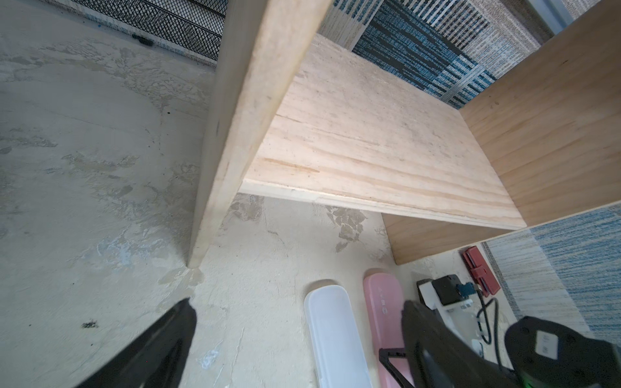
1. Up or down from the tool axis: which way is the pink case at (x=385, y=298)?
The gripper should go down.
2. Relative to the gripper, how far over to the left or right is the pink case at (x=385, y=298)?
Should be 150mm to the right.
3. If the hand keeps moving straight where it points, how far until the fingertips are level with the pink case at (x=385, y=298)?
Approx. 197mm.
